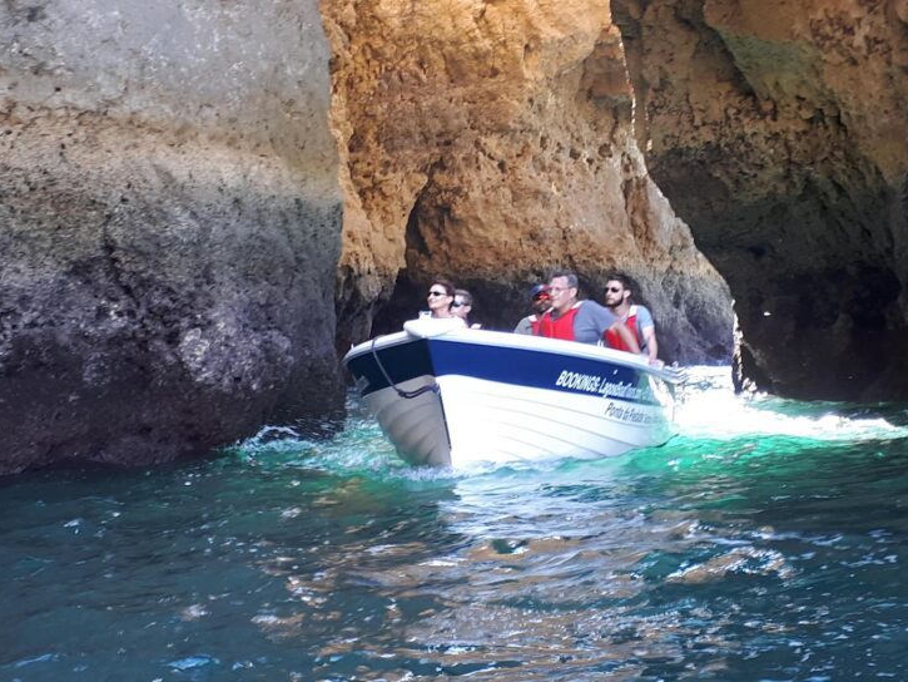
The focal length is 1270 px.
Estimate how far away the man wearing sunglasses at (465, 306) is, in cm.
1088.3
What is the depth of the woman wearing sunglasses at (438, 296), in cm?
1026.6
